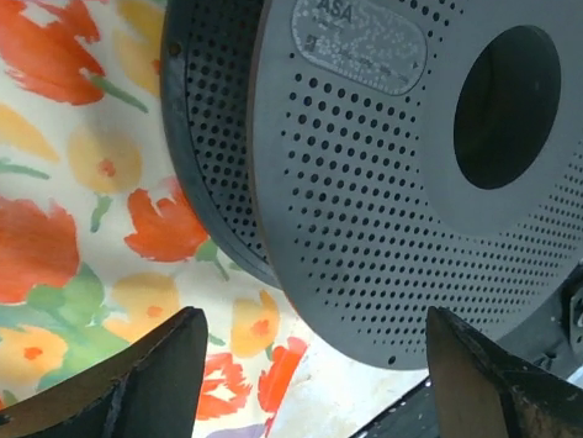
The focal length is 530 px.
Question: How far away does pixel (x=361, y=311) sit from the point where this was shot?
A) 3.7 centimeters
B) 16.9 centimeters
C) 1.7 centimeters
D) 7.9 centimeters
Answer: B)

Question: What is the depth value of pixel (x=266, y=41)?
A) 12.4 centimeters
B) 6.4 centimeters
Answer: A)

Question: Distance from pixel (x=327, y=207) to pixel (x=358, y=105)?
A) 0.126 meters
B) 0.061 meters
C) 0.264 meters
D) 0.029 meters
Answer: D)

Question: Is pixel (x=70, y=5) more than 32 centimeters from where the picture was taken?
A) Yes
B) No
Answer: B)

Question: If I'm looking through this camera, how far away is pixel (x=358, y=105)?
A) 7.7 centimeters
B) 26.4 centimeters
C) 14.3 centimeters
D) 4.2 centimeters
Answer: C)

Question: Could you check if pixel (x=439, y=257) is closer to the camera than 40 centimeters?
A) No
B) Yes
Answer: B)

